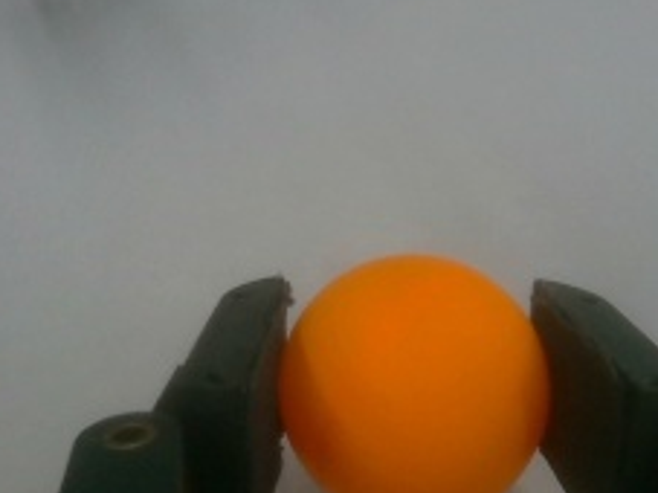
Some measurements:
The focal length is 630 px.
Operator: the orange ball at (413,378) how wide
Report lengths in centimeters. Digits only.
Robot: 3.5
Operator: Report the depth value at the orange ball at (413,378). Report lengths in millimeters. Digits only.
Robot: 75
